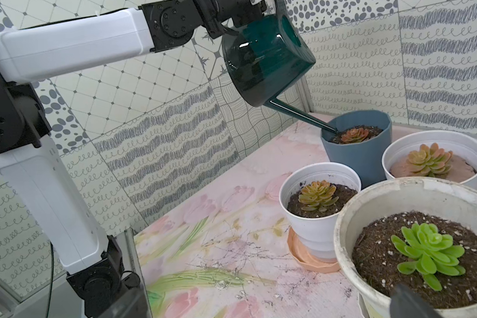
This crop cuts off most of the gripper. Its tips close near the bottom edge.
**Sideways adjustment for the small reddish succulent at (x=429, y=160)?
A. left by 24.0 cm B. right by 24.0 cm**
B.

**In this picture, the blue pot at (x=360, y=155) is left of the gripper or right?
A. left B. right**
B.

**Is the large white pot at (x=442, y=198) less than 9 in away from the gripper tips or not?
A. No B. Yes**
A.

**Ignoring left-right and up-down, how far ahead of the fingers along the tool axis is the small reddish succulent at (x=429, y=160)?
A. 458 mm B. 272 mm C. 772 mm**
B.

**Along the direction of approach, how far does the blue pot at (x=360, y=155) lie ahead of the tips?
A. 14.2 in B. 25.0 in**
A.

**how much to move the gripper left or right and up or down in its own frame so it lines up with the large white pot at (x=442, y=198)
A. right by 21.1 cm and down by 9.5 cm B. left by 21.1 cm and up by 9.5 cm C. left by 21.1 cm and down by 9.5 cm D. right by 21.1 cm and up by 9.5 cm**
A.

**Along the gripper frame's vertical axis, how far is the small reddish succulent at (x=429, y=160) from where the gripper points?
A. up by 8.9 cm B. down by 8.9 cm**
B.

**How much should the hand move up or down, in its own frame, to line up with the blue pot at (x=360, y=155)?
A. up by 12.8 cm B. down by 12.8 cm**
B.

